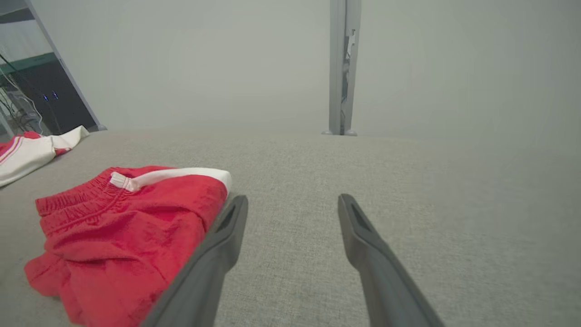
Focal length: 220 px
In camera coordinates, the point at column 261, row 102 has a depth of 70.6 cm.
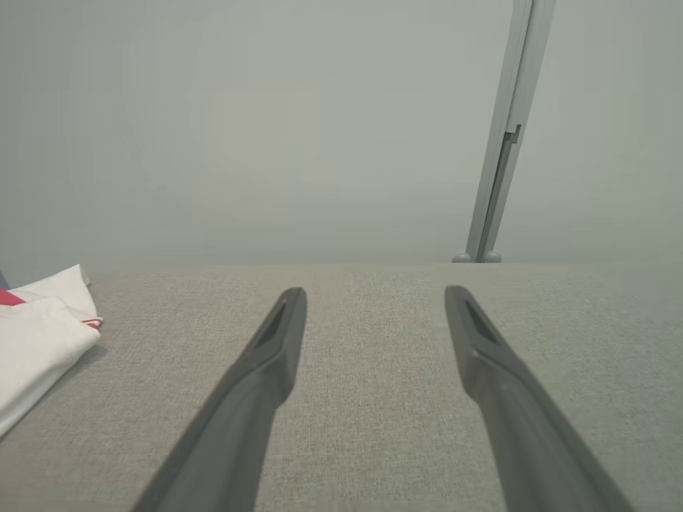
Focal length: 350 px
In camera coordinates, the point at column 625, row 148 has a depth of 62.9 cm.
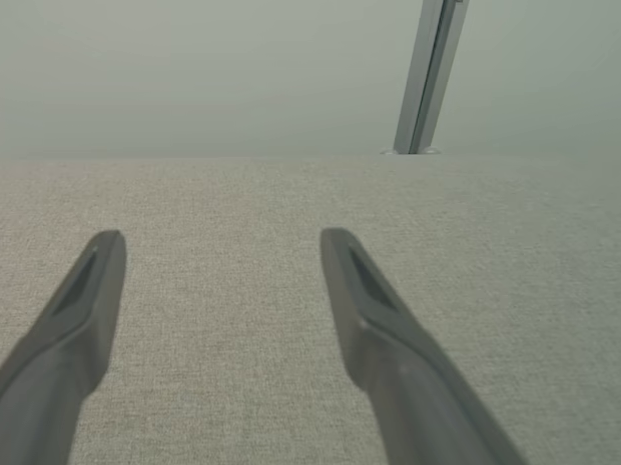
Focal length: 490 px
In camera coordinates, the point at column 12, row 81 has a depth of 65.9 cm.
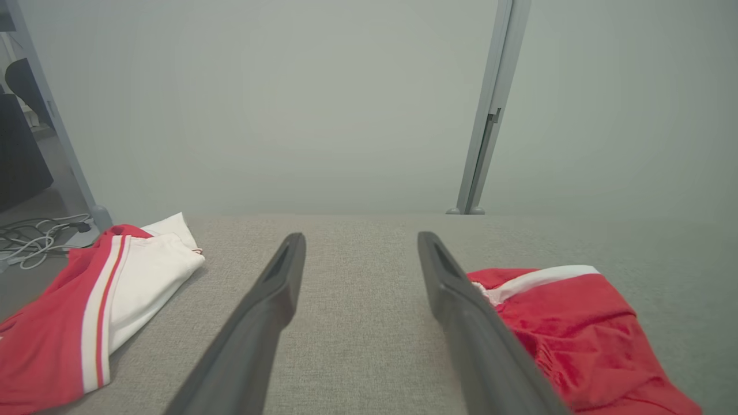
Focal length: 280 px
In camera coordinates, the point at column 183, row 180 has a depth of 71.7 cm.
